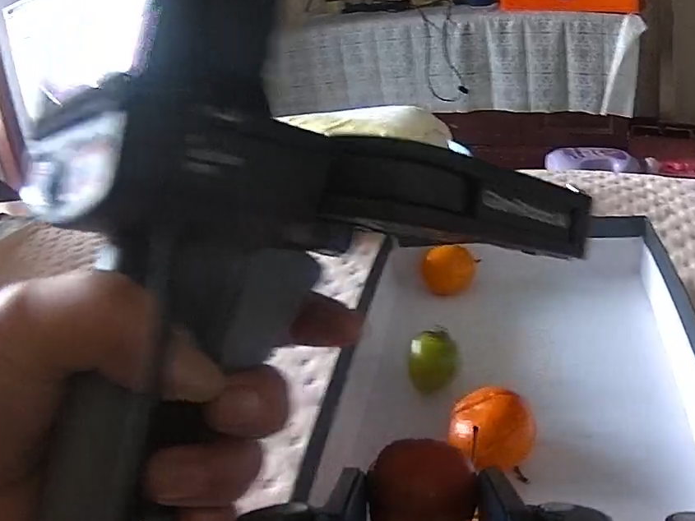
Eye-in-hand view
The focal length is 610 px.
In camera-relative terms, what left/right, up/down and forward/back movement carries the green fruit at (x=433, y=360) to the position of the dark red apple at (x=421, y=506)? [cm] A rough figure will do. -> left by 1 cm, then down by 2 cm, then back by 19 cm
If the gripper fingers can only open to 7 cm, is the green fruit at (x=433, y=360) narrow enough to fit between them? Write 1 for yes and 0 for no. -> 1
